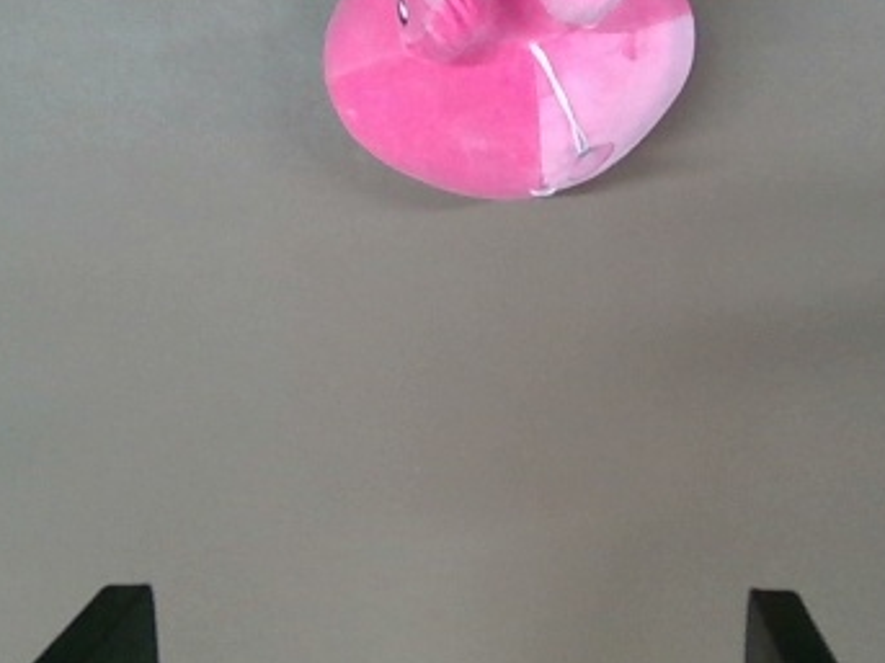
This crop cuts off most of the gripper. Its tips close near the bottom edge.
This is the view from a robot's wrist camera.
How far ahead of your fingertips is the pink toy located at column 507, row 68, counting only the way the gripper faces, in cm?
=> 30.6 cm
